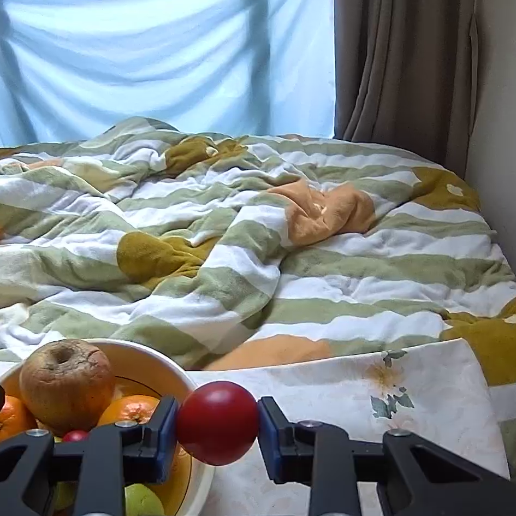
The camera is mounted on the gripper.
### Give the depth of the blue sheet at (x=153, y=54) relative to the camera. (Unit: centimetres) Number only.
116.3

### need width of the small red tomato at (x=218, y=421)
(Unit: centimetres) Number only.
2.7

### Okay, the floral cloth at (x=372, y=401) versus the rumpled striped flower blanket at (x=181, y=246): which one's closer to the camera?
floral cloth

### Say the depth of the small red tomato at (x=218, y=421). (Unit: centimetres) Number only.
12.6

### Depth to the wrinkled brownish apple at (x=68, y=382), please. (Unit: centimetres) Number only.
25.6

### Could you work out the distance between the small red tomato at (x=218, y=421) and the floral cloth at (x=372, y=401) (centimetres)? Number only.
22.0

